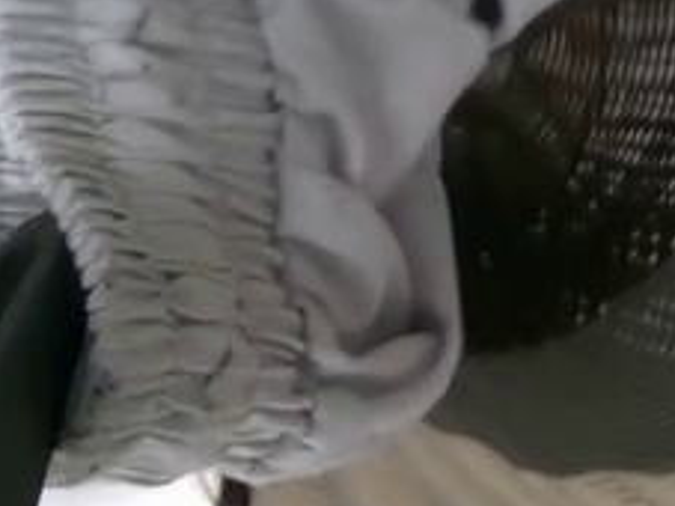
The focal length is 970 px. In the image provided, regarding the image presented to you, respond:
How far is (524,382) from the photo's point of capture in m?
0.46

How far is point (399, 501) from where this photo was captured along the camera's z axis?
24.0cm

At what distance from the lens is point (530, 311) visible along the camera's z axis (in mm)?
560

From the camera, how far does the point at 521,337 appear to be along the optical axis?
0.53 m

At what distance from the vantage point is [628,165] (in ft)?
2.06

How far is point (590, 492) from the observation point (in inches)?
13.38

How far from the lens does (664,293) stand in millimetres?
522

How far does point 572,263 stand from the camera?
0.59 metres

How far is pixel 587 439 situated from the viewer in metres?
0.40

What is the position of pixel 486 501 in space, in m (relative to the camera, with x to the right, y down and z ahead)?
(0.042, 0.070, 0.269)

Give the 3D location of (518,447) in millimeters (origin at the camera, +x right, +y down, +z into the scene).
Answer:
(70, 74, 364)
